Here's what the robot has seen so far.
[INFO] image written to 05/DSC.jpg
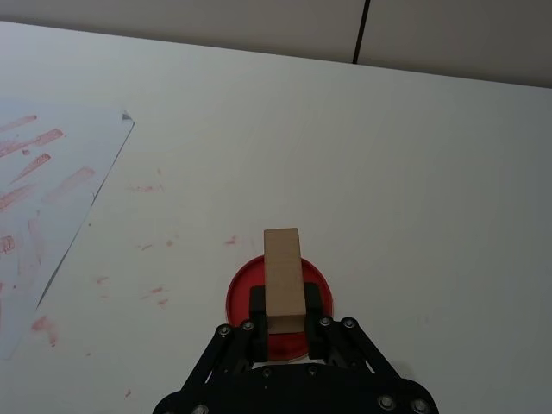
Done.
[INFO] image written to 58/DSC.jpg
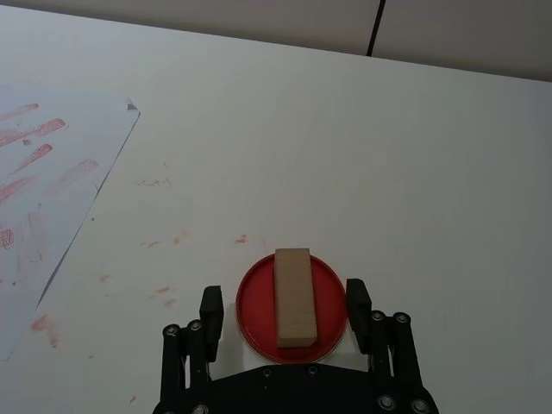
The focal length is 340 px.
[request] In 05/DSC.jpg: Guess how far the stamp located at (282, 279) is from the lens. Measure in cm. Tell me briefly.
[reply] Its depth is about 16.2 cm.
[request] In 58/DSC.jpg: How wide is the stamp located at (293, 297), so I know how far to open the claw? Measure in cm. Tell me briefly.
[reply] 2.0 cm or so.
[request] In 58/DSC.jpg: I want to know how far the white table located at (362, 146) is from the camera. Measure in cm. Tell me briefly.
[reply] 27.4 cm, roughly.
